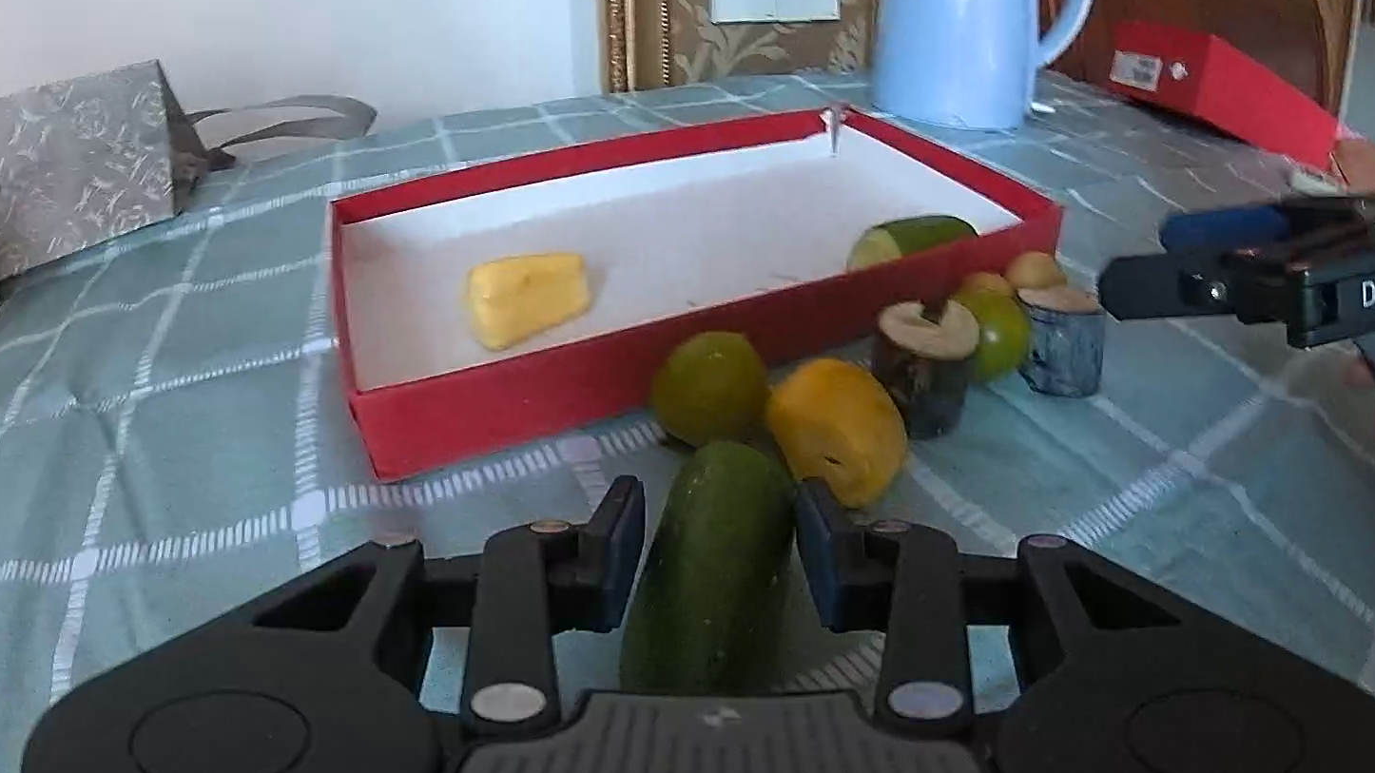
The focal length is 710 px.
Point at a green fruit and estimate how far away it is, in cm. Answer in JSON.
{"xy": [711, 388], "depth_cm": 20.6}
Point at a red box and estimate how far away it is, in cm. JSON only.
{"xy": [631, 375], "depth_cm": 22.5}
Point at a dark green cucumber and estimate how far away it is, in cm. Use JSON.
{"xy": [717, 584], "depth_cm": 12.5}
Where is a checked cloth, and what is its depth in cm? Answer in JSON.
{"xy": [1202, 498], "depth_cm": 19.3}
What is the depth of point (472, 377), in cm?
19.7
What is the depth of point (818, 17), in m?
0.821
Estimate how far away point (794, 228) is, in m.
0.365
